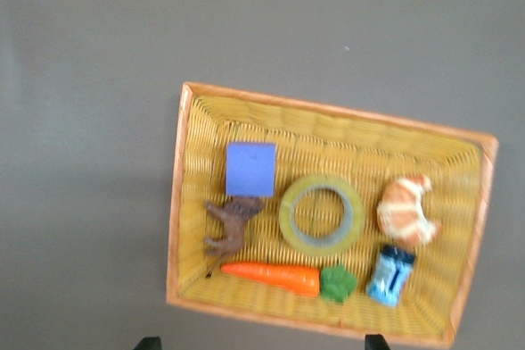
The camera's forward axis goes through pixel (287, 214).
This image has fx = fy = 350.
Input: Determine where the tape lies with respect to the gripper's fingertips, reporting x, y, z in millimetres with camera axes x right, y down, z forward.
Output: [74, -19, 311]
